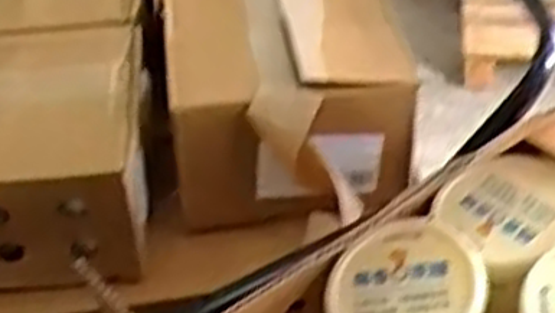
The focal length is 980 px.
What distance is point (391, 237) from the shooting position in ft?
2.452

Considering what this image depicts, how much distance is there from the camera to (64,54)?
1.038 meters

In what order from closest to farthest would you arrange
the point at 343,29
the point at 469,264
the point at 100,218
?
1. the point at 469,264
2. the point at 100,218
3. the point at 343,29

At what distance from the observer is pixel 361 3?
110.8cm

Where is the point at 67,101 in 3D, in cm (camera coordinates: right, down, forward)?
(-21.9, -5.7, 103.9)

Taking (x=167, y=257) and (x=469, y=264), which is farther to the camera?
(x=167, y=257)

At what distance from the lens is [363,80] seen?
0.962 m

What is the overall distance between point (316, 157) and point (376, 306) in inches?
11.12

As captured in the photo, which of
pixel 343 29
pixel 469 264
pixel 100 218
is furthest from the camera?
pixel 343 29

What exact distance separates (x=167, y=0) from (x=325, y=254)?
19.95 inches

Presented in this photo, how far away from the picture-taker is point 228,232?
3.331 ft

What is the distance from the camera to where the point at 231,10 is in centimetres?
111.5

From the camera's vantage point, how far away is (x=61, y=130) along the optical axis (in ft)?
3.455

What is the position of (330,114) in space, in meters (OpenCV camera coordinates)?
(0.052, -0.041, 0.962)

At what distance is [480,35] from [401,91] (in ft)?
5.006

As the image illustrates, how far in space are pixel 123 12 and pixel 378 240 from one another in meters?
0.483

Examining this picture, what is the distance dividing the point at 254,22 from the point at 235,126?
163mm

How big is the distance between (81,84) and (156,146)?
0.099 meters

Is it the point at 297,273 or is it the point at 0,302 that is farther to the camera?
the point at 0,302

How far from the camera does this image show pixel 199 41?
3.452ft

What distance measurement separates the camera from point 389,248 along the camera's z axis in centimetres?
74.3

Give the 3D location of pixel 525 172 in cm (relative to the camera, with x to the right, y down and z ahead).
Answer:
(20.3, 1.3, 79.4)

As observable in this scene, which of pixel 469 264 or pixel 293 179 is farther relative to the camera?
pixel 293 179
